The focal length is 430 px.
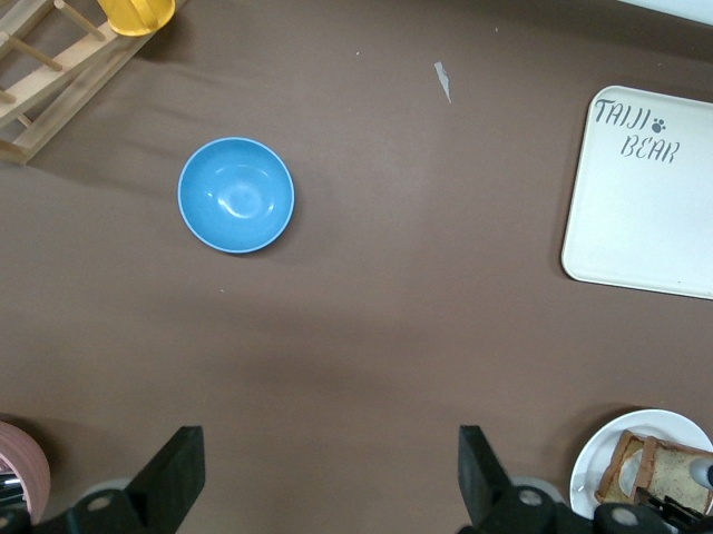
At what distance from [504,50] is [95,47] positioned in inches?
19.21

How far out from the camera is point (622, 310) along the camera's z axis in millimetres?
608

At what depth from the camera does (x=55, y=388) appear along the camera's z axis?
562 millimetres

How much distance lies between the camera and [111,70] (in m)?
0.513

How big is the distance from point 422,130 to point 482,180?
0.104 metres

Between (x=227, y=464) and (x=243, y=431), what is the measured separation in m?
0.053

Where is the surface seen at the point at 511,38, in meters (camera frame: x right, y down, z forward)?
(0.197, -0.304, 0.556)

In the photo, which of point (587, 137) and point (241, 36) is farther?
point (587, 137)

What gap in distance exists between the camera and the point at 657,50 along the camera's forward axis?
572 mm

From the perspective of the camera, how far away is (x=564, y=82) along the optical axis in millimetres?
567

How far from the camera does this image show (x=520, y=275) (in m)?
0.592

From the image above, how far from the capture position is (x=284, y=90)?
0.543 meters

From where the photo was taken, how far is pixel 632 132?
579 millimetres

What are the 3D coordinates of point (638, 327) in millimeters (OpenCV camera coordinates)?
(399, 80, 613)

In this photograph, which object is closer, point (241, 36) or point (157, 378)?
point (241, 36)

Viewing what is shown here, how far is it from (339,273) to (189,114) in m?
0.275

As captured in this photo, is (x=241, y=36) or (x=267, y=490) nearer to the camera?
(x=241, y=36)

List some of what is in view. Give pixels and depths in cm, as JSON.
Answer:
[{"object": "blue bowl", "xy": [236, 195], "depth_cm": 54.0}]
